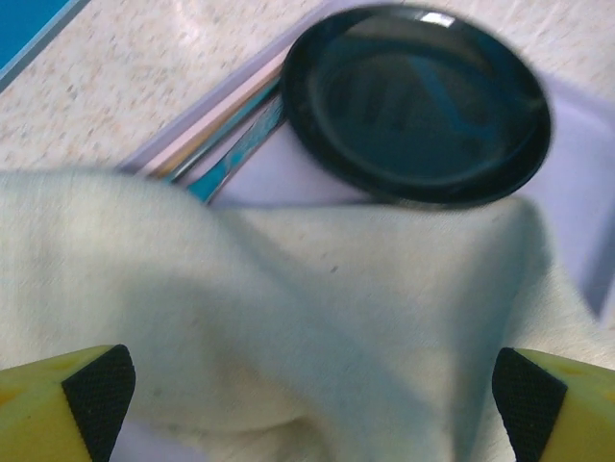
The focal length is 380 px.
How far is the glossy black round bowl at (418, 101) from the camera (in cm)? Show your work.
Real size ≈ 14.6 cm
Edges: (282, 85), (551, 123)
Size in pixels = √((551 - 282)² + (123 - 85)²) = 272 px
Depth = focal length × real size / size in pixels = 380 × 14.6 / 272 = 20.4 cm
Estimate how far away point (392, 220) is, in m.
0.165
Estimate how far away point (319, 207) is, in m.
0.174
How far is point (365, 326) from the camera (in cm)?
14.4
